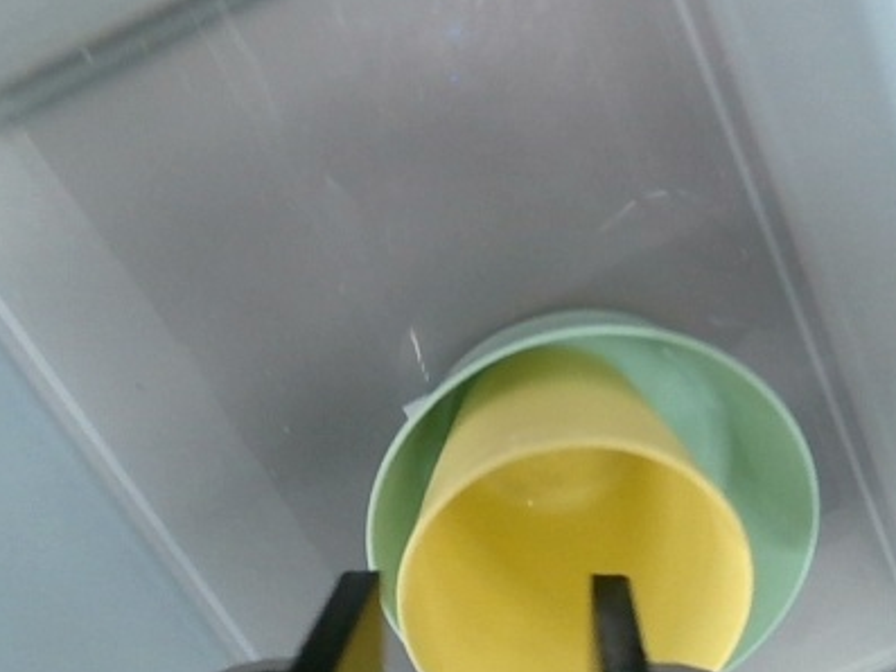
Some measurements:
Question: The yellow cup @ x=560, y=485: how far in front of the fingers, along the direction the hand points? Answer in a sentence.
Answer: The remaining forward travel before the fingers are even with the yellow cup @ x=560, y=485 is 10.6 cm.

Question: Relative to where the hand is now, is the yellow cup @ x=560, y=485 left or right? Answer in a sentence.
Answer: Relative to the end effector, the yellow cup @ x=560, y=485 falls on the right.

